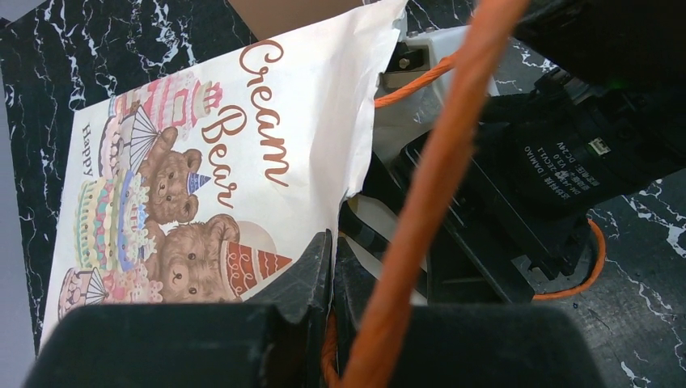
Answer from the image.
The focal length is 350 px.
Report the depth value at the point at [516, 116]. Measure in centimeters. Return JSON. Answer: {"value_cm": 16.3}
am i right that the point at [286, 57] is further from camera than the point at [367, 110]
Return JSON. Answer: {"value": true}
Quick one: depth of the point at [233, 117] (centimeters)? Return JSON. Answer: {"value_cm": 19.9}
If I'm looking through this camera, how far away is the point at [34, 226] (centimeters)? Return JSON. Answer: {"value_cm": 40.9}
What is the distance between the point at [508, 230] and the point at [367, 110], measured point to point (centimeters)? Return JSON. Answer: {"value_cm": 9.3}
